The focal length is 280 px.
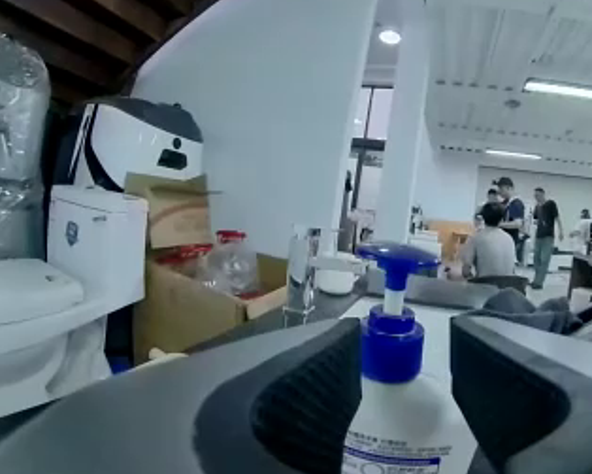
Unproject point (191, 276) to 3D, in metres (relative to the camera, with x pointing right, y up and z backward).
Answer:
(-0.402, -0.154, -1.162)

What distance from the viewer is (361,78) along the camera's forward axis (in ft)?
4.159

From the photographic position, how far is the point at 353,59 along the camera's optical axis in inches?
47.09

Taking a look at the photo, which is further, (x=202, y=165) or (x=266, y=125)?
(x=202, y=165)

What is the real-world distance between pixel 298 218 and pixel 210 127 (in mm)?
742

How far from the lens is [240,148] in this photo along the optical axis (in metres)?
1.486

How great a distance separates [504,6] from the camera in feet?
4.002

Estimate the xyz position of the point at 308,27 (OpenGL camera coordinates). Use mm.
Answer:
(-11, 1090, -1298)

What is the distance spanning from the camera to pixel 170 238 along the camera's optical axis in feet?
3.619

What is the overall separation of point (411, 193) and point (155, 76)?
1999 millimetres

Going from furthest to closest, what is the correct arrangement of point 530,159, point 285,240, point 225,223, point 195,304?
point 530,159, point 225,223, point 285,240, point 195,304

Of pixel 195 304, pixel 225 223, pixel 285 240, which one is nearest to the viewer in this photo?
pixel 195 304

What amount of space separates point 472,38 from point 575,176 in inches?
125.99

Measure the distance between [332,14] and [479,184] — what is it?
3.827 m

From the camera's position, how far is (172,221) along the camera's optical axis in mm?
1112

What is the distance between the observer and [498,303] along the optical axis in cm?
15.2

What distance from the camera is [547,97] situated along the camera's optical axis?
2.357 metres

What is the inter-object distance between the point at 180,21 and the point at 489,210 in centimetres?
274.5

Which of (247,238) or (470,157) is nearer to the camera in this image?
(247,238)

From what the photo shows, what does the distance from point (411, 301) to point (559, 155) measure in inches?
178.04

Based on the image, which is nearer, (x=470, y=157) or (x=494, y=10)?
(x=494, y=10)

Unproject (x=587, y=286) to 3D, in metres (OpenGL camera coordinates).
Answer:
(3.832, -0.920, -2.598)

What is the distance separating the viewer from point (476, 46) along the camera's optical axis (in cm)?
205.8
